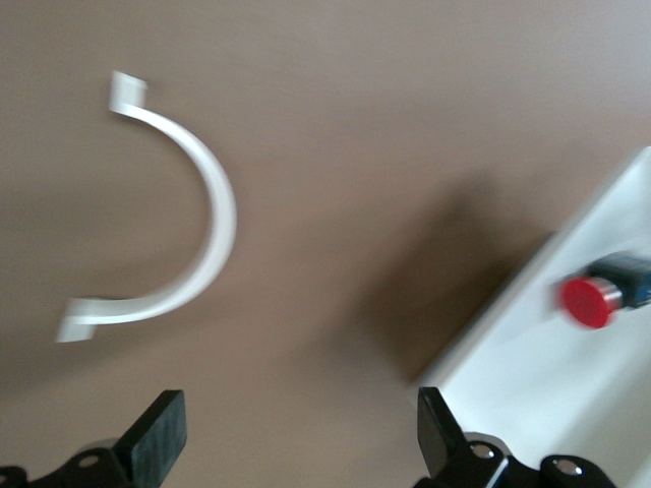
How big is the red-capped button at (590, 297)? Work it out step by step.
True span ≈ 3.8 cm
Opposite edges: (573, 318), (604, 280)
Span in the image = √((604 − 573)² + (318 − 280)²) = 49 px
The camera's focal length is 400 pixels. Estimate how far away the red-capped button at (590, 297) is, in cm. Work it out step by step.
Distance = focal length × true span / span in the image = 400 × 3.8 / 49 = 31.0 cm
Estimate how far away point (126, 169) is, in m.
0.29
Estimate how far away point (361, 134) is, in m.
0.35
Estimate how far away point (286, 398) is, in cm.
41.0
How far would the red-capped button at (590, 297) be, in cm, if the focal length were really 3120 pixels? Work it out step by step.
Distance = focal length × true span / span in the image = 3120 × 3.8 / 49 = 242.0 cm
